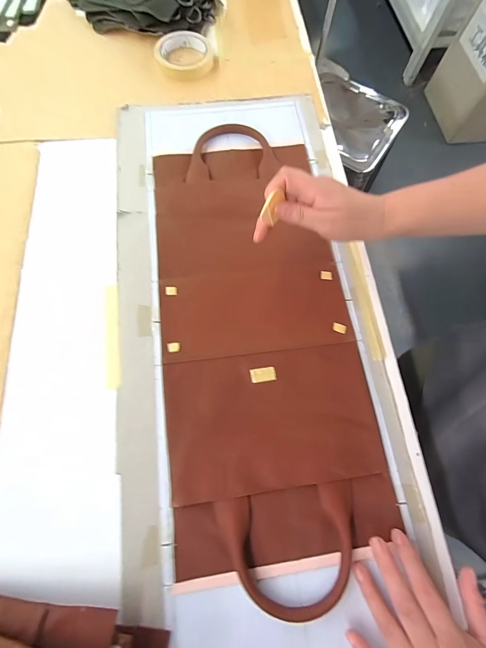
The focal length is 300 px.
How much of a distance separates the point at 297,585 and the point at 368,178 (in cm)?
84.5

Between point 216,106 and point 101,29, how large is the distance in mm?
281

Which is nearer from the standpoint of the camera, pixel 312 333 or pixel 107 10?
pixel 312 333

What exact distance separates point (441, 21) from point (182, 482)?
2.233 metres

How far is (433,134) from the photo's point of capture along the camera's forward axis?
1574 millimetres

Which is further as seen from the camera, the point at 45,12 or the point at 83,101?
the point at 45,12

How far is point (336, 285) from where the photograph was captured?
39.3 cm

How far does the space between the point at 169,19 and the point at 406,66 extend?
1755 mm

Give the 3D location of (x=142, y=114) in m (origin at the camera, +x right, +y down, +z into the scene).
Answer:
(-0.163, -0.338, 0.485)

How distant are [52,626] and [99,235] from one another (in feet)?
1.349

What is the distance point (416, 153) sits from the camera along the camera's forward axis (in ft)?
5.358

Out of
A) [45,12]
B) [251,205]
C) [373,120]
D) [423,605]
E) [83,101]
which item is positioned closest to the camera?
[423,605]

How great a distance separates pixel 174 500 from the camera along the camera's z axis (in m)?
0.306

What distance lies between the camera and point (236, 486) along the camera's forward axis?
1.012ft

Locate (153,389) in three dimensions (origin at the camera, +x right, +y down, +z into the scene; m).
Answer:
(-0.105, 0.076, 0.352)

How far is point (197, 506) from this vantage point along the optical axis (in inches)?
11.93

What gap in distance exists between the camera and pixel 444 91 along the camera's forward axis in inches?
57.93

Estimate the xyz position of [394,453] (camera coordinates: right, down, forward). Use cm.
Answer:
(16.6, 14.2, 33.0)

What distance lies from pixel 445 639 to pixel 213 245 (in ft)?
1.476

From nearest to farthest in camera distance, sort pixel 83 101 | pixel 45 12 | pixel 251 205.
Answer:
pixel 251 205, pixel 83 101, pixel 45 12

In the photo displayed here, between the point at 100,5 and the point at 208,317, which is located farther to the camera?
the point at 100,5

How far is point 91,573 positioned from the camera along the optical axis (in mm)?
276

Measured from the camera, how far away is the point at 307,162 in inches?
18.18
